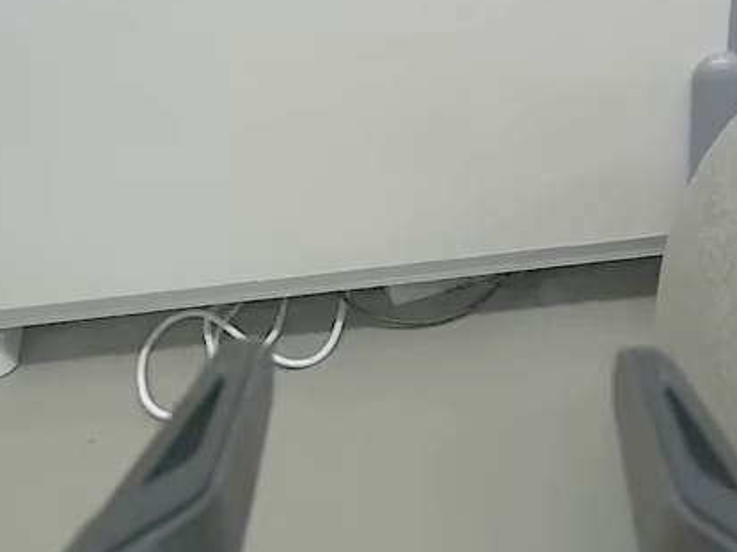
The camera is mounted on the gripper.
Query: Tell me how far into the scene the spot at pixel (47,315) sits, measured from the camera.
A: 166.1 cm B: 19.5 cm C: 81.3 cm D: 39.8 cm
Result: C
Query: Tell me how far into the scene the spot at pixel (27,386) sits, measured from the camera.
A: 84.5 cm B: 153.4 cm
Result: A
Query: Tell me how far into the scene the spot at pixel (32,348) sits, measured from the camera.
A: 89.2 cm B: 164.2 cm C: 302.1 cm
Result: A
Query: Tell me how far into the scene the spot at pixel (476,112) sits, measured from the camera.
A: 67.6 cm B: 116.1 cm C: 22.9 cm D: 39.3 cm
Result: A
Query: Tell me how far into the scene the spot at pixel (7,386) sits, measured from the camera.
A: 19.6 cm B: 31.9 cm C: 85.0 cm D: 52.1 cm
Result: C
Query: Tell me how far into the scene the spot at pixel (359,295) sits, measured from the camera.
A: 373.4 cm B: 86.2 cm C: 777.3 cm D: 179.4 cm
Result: B
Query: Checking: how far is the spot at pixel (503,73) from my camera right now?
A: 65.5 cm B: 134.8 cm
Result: A
